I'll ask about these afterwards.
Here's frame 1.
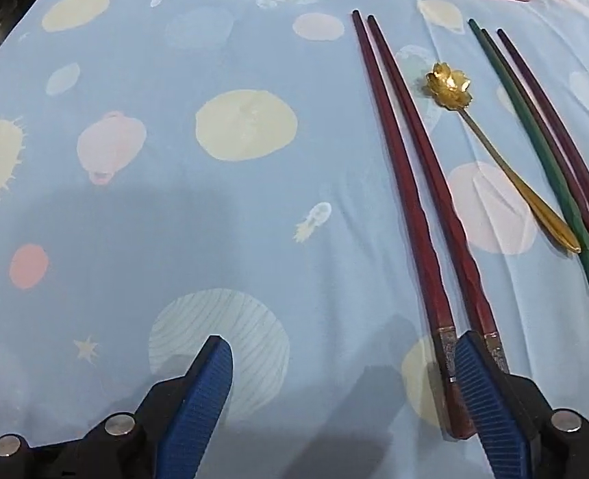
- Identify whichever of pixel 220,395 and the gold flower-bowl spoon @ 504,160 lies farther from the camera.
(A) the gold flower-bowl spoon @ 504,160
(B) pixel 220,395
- (A)
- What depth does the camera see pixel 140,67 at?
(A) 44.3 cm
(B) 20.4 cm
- (B)
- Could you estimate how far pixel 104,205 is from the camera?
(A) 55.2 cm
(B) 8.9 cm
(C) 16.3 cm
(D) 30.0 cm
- (C)
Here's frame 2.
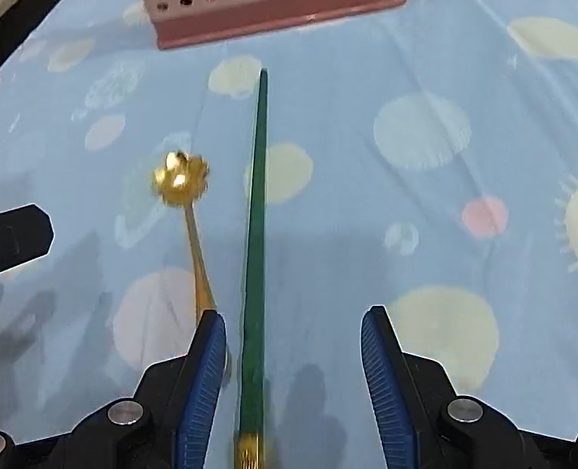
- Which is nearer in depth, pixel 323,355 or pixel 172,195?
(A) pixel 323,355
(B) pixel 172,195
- (A)
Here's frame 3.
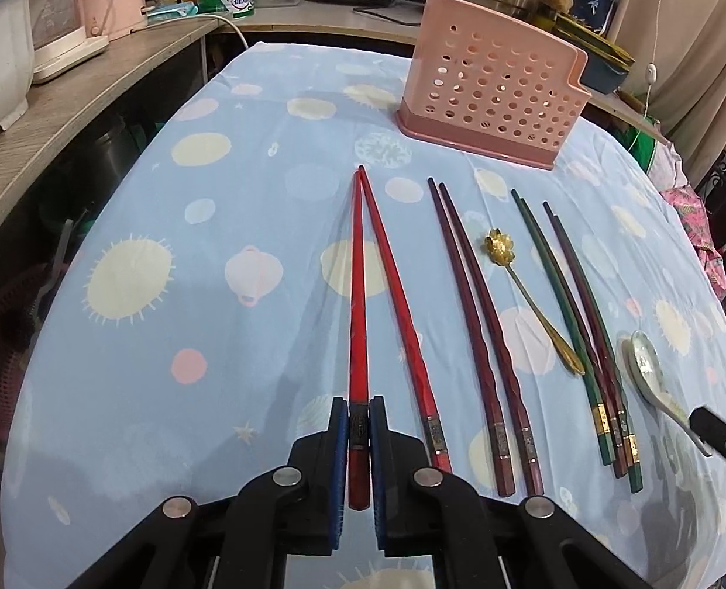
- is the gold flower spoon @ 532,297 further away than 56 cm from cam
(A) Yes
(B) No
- (B)
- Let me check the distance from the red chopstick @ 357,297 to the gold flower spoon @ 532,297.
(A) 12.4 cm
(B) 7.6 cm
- (A)
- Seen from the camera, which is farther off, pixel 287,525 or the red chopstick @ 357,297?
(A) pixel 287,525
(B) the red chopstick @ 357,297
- (B)
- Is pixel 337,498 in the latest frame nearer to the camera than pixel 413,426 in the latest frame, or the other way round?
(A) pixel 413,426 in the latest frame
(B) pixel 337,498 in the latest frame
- (B)
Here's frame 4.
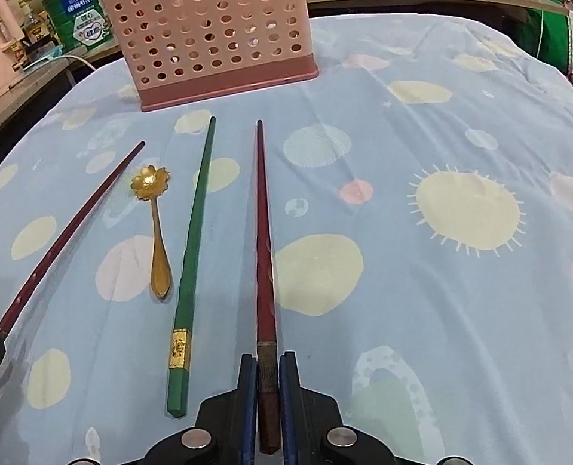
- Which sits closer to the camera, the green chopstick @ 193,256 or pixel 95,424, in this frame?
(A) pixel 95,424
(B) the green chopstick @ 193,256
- (A)
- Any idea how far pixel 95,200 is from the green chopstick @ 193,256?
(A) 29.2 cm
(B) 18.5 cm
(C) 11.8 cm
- (C)
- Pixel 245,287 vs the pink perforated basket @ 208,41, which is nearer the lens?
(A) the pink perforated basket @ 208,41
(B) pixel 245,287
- (B)
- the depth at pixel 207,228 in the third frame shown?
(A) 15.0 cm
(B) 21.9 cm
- (B)
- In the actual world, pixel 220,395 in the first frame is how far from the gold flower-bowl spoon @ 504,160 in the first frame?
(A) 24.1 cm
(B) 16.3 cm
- (B)
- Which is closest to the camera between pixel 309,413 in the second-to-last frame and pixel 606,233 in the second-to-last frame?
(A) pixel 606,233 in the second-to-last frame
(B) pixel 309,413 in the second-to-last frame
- (B)
